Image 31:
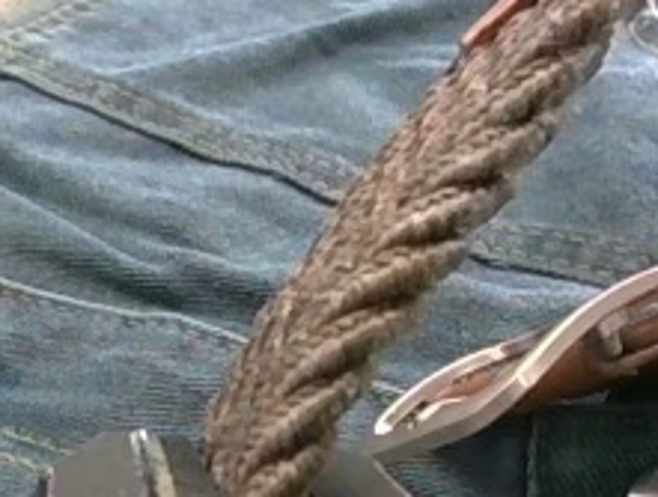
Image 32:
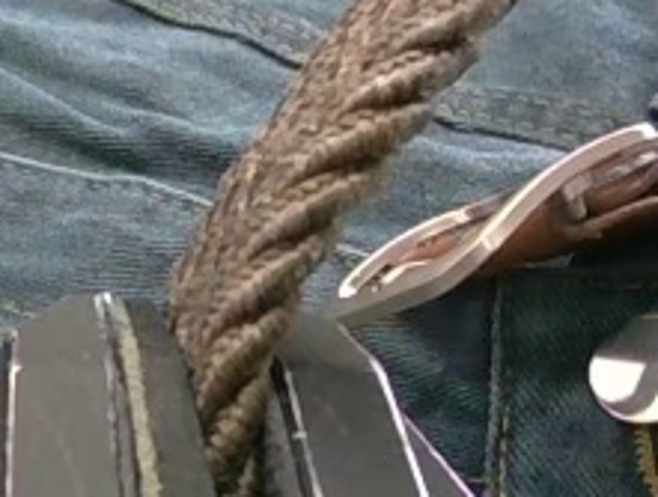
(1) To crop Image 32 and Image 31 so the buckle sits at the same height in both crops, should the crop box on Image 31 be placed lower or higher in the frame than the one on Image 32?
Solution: Lower.
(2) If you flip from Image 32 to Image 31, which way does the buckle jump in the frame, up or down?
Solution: Down.
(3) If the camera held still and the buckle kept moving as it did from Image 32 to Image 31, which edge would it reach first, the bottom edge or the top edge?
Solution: The bottom edge.
